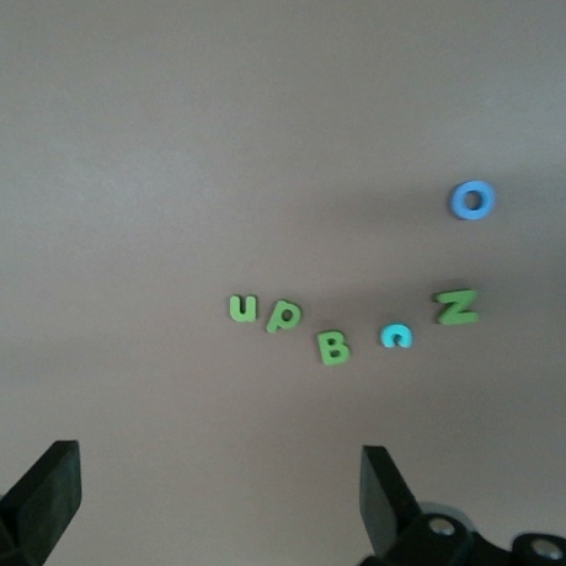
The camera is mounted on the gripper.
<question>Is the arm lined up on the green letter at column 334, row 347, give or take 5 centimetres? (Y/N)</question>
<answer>N</answer>
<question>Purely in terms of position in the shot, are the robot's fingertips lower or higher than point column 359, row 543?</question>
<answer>higher</answer>
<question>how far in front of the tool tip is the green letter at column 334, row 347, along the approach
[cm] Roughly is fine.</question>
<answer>28 centimetres</answer>
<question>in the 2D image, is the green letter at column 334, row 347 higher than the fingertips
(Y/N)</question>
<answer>Y</answer>
